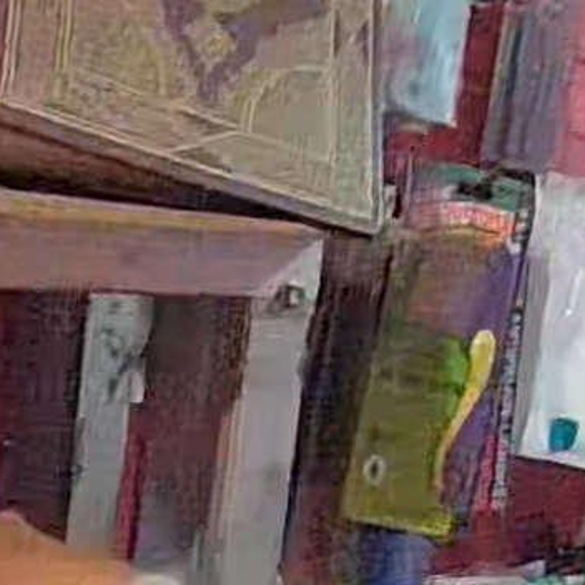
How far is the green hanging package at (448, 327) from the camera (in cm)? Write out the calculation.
Endpoints: (476, 167), (395, 529)
True size ≈ 20.8 cm
Size in the image = √((476 - 395)² + (529 - 167)²) = 371 px
Focal length ≈ 1160 px
Distance = focal length × true size / size in the image = 1160 × 20.8 / 371 = 65.0 cm
